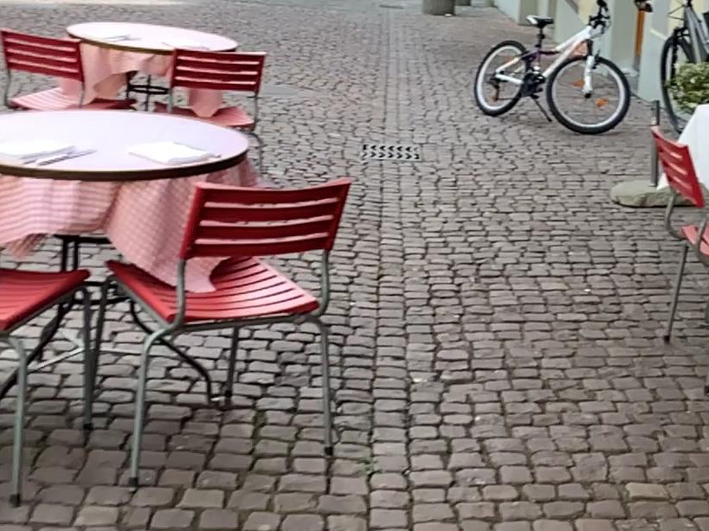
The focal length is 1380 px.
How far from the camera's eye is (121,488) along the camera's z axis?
354cm

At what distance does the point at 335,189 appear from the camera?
3502mm

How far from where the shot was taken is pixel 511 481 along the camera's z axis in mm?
3608

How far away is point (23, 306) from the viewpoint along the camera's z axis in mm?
3336

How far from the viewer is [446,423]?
4.00m

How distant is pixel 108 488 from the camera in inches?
139

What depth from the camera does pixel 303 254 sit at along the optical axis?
341 cm

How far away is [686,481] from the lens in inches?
142
